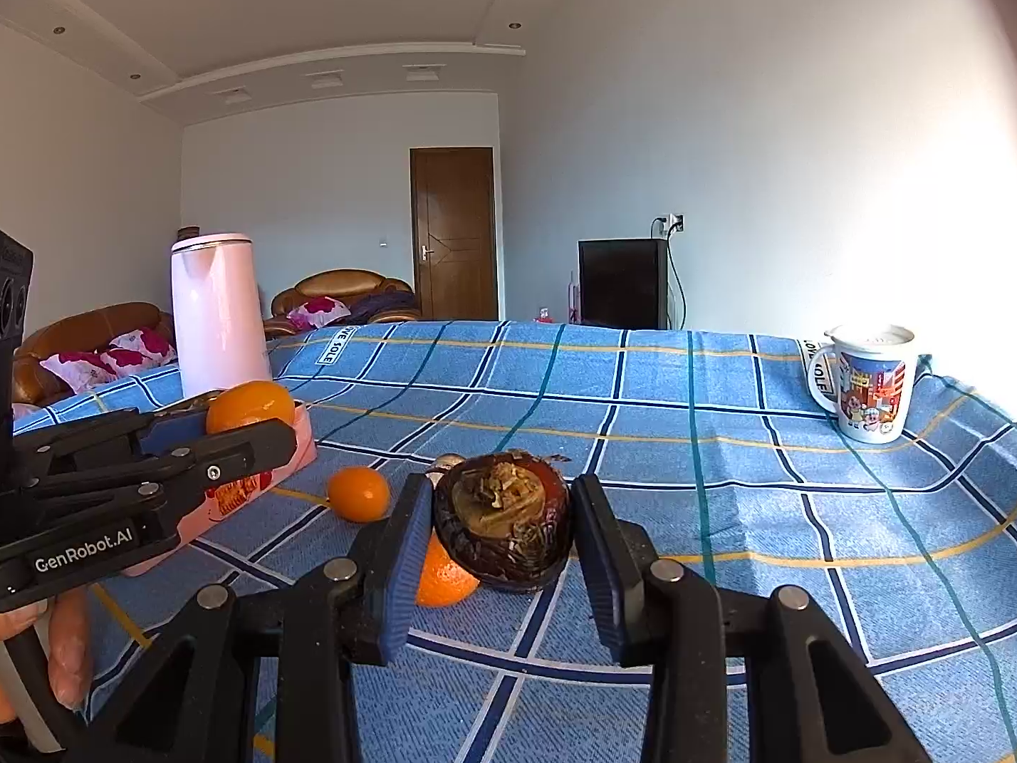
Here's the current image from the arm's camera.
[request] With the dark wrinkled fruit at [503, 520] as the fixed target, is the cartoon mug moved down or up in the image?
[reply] Down.
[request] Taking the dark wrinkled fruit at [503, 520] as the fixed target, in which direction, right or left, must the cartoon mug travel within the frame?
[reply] Left.
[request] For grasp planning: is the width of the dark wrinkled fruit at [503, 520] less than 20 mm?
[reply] No.
